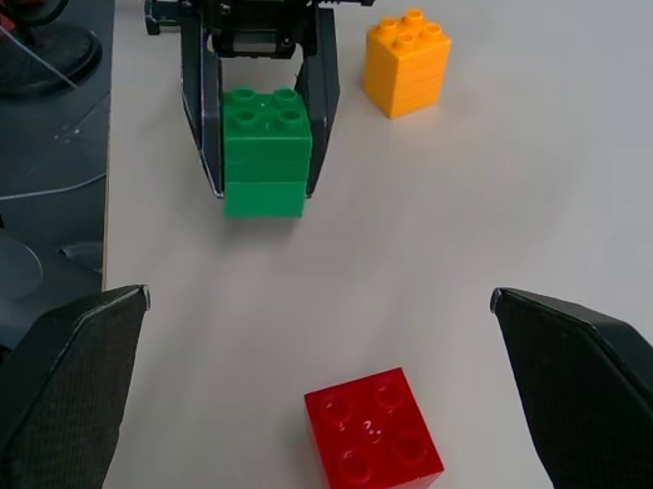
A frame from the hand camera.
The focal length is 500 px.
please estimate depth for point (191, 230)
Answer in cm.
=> 22.2 cm
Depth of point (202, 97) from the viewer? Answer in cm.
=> 18.6 cm
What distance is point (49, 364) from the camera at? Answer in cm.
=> 6.0 cm
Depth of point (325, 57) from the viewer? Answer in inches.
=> 8.0 in
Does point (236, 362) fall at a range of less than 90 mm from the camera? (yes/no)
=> no
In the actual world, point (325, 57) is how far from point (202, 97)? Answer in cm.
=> 5.3 cm
